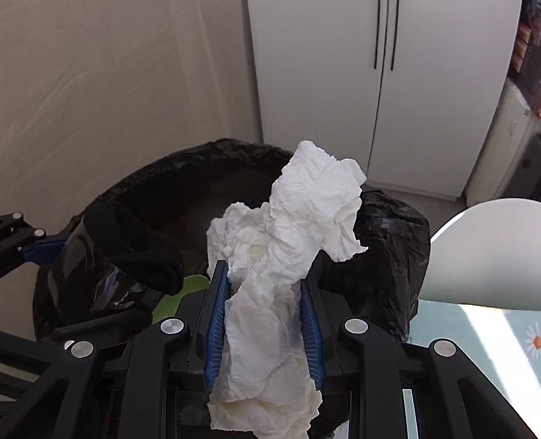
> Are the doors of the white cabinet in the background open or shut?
The white cabinet doors are shut.
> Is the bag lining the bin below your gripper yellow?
No, the bag is black.
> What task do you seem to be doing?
I seem to be dropping some crumpled white material into a bin lined with a black bag.
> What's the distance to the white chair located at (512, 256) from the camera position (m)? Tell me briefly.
Estimated at 0.330 metres.
